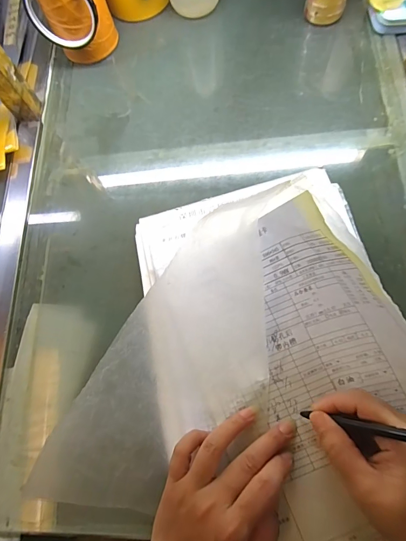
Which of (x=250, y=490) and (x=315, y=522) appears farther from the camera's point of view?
(x=315, y=522)

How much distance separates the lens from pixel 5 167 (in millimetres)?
427

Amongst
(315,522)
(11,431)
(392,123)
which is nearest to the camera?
(315,522)

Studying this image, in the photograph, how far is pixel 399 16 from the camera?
1.377ft

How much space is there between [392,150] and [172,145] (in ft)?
0.853

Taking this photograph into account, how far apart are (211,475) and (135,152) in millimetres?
358

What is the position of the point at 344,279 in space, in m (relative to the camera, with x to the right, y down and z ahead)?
(0.117, 0.007, 0.287)

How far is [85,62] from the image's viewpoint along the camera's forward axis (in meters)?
0.474

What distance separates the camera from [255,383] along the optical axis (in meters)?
0.328

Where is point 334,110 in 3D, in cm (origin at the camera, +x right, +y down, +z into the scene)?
(15.9, -19.4, 41.3)

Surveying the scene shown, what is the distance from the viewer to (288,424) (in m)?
0.314

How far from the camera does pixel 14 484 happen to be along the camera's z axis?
12.99 inches

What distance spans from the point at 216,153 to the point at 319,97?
5.80 inches

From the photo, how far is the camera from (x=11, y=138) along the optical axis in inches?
16.88

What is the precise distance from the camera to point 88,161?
434 mm

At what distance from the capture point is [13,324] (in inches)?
14.72

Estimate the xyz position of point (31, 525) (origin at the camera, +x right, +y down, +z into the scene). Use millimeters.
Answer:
(-160, 237, 326)

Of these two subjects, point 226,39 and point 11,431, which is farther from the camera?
point 226,39

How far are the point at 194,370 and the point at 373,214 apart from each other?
255 millimetres

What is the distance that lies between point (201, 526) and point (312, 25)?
1.883 feet

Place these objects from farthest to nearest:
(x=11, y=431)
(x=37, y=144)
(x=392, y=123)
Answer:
(x=37, y=144), (x=392, y=123), (x=11, y=431)

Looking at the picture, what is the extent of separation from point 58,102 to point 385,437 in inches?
20.79
